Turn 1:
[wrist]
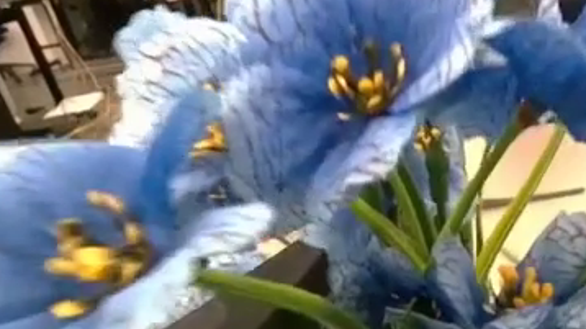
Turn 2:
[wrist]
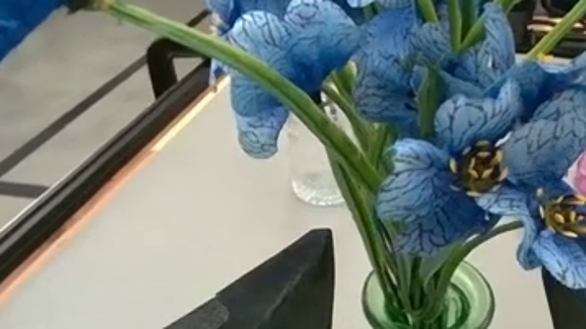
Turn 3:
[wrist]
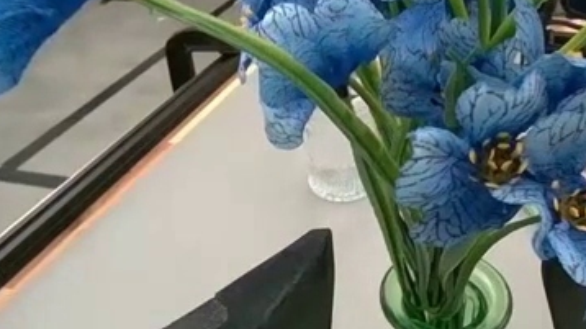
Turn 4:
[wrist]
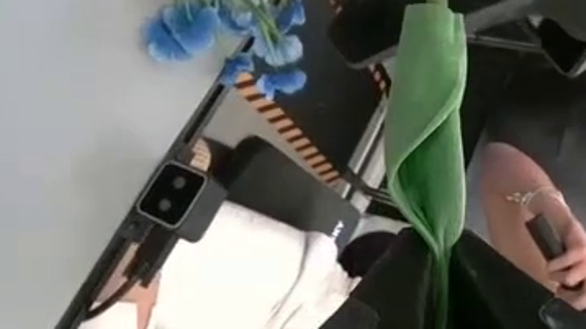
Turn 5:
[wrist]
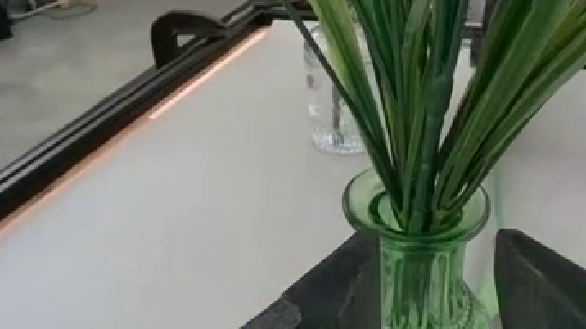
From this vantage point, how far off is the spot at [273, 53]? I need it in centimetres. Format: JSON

{"estimate_cm": 68.3}

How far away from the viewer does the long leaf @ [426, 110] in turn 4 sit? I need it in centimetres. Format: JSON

{"estimate_cm": 11.3}

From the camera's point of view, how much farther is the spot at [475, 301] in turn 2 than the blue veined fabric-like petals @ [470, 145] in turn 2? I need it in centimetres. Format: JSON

{"estimate_cm": 9.9}

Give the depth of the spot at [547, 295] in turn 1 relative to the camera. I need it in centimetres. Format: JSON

{"estimate_cm": 8.7}

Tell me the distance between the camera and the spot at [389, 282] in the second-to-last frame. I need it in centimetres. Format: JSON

{"estimate_cm": 7.9}

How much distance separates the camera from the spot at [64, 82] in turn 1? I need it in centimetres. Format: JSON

{"estimate_cm": 508.2}

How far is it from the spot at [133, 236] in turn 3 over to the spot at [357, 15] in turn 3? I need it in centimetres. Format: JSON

{"estimate_cm": 39.5}

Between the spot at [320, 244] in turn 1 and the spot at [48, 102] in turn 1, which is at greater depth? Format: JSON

{"estimate": "spot at [48, 102] in turn 1"}

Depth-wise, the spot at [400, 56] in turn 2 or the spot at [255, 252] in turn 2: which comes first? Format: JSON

{"estimate": "spot at [400, 56] in turn 2"}

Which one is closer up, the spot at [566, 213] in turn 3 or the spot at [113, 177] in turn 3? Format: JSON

{"estimate": "spot at [566, 213] in turn 3"}

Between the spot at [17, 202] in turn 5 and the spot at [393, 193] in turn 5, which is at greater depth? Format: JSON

{"estimate": "spot at [17, 202] in turn 5"}

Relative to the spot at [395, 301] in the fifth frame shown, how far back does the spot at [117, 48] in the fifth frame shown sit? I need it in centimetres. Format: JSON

{"estimate_cm": 312.0}

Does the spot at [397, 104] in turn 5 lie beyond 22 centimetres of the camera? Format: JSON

{"estimate": false}

